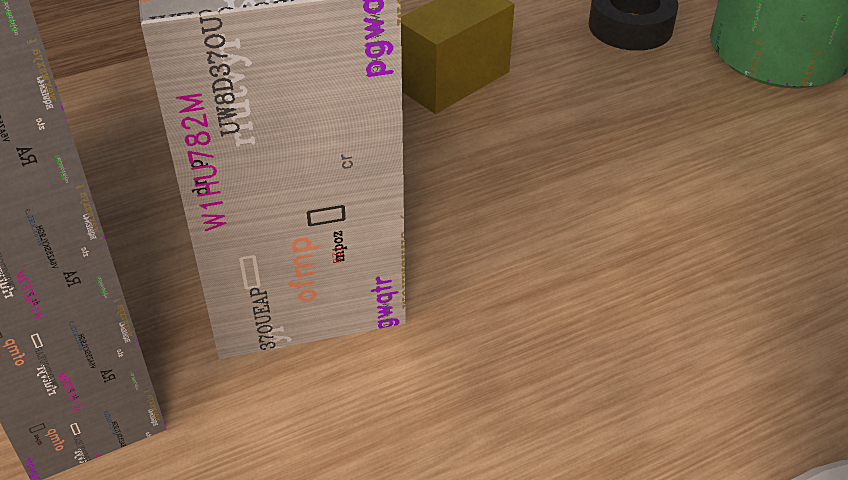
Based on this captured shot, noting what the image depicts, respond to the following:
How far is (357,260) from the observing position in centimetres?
42.5

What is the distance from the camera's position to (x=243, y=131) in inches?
14.27

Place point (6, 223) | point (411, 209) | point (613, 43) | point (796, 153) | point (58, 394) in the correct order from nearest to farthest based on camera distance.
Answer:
point (6, 223) → point (58, 394) → point (411, 209) → point (796, 153) → point (613, 43)

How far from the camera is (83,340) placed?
365 mm

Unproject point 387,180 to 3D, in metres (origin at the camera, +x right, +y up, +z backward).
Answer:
(-0.015, 0.024, -0.397)

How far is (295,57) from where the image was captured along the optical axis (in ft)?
1.14

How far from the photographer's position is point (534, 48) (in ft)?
2.05

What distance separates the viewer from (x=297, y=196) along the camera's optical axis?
0.39 meters

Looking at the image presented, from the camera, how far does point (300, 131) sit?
1.211 feet

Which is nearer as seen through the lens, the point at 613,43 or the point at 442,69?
the point at 442,69

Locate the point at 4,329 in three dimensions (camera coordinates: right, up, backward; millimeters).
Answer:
(-146, -31, -344)

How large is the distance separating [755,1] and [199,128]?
1.166 feet

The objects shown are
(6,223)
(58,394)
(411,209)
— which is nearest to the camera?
(6,223)

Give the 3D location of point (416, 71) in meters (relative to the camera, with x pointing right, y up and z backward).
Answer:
(-0.004, 0.097, -0.570)

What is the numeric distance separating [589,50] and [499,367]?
260 mm

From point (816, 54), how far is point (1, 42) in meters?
0.46

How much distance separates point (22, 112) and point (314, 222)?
136 mm

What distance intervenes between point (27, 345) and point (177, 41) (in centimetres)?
12.3

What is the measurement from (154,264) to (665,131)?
0.29 metres

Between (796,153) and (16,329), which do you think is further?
(796,153)

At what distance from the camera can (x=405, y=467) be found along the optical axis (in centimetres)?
41.0

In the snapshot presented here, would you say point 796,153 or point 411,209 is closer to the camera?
point 411,209

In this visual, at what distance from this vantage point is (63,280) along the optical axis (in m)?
0.34
